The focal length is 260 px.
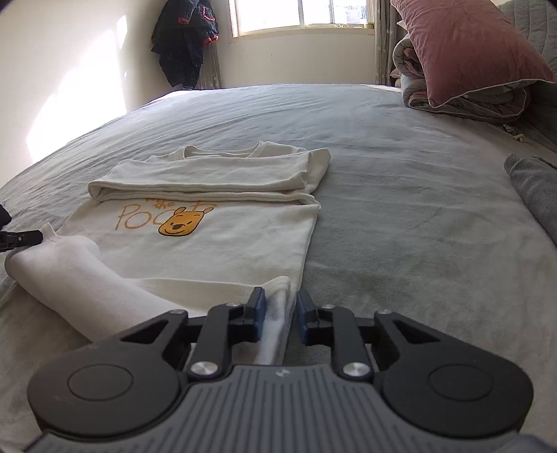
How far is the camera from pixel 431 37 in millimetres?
467

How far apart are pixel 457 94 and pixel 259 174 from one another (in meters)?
0.599

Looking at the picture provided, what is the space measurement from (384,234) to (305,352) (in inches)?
5.30

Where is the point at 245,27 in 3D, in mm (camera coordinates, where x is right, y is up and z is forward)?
(-354, 2062, 2012)

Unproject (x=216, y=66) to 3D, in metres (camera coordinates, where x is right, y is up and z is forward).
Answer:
(-0.663, 1.682, 2.206)

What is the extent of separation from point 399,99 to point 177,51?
2062mm

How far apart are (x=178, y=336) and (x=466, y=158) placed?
461 millimetres

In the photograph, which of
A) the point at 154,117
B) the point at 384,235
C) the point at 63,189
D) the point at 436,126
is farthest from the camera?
the point at 154,117

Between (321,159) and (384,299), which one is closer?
(384,299)

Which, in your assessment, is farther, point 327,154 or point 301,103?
point 301,103

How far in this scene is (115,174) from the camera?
35.1cm

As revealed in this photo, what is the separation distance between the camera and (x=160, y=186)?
302 millimetres

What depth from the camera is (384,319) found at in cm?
8.1

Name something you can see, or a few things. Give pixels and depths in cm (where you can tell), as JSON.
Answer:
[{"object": "cream T-shirt", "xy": [223, 240], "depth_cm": 22.2}, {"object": "grey bedsheet", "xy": [400, 195], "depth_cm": 26.9}, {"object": "grey garment", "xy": [536, 195]}]

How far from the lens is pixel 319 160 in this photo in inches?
12.74

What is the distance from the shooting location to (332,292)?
17.0 centimetres

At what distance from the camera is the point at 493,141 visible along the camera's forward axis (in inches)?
16.31

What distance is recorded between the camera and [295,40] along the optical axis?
1.930 m
